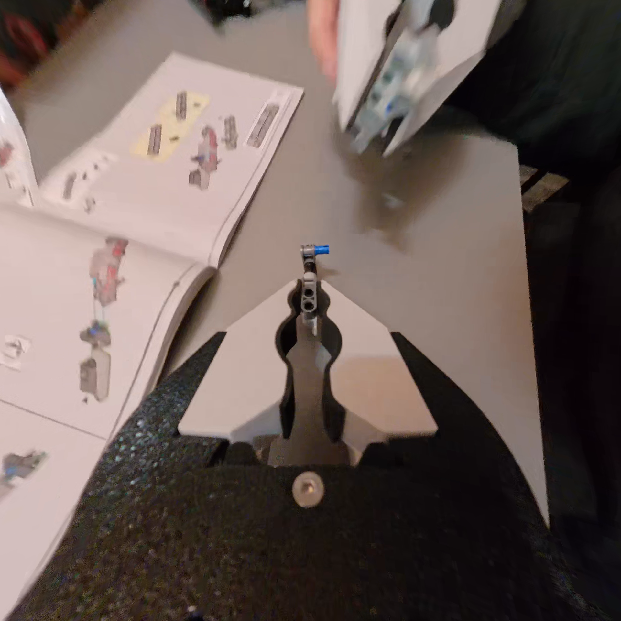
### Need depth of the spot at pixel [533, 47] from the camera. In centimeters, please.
19.0 cm

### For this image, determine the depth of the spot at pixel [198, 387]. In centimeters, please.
7.5 cm

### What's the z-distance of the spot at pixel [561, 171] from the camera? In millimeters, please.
261 mm

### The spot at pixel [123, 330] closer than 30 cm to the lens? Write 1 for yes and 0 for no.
1

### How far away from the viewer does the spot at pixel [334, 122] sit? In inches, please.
9.1 in

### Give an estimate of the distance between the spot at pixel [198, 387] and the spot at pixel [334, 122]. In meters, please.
0.250 m

